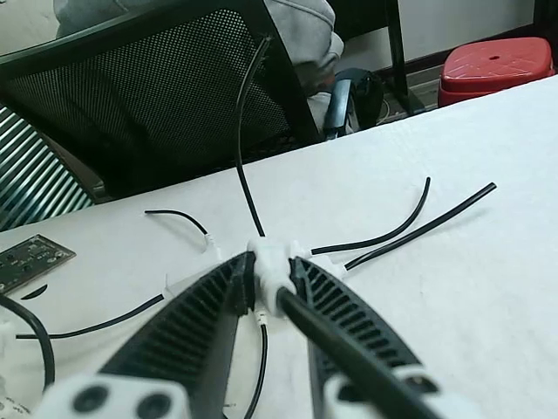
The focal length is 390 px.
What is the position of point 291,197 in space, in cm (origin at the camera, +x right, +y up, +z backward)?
(1.7, 0.7, -38.9)

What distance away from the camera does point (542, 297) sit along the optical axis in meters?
0.236

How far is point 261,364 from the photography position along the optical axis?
10.13 inches

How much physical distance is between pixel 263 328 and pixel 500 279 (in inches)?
6.22

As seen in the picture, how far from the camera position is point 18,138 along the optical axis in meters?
0.923

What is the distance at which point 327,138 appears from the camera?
0.654 meters

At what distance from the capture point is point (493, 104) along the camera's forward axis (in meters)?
0.393

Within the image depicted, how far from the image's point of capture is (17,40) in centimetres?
101.6

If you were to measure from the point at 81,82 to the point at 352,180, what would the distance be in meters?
0.391

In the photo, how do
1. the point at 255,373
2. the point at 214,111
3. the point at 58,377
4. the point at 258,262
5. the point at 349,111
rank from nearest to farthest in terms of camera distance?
the point at 258,262
the point at 255,373
the point at 58,377
the point at 214,111
the point at 349,111

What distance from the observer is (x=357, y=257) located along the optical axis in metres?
0.306

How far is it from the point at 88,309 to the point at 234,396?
0.609 feet

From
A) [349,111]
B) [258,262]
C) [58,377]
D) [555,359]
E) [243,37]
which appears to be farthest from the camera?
[349,111]

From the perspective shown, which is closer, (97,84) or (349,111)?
(97,84)

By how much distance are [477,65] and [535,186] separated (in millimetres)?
817

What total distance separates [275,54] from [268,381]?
0.399 metres

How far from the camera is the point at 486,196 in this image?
0.309 m

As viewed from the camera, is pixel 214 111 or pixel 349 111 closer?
pixel 214 111

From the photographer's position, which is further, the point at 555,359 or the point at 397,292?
the point at 397,292

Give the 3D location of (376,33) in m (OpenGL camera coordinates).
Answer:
(0.391, 0.655, -1.526)

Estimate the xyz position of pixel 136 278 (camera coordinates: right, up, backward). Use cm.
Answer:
(-13.0, -7.0, -37.5)

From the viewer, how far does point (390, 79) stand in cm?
164.1

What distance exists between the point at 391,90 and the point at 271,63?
1.257m
